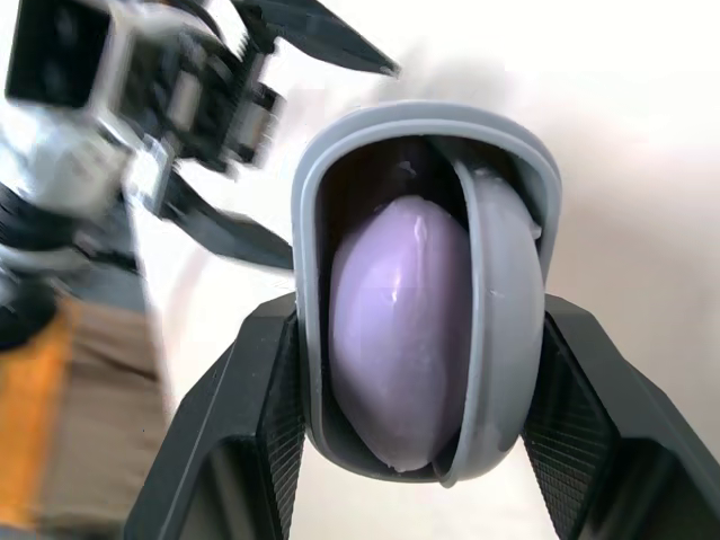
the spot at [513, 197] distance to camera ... 0.065 m
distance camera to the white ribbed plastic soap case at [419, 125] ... 0.062 m
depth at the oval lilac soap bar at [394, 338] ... 0.061 m
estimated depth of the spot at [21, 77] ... 0.147 m
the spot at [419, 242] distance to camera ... 0.061 m
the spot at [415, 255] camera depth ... 0.061 m
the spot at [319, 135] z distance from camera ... 0.065 m
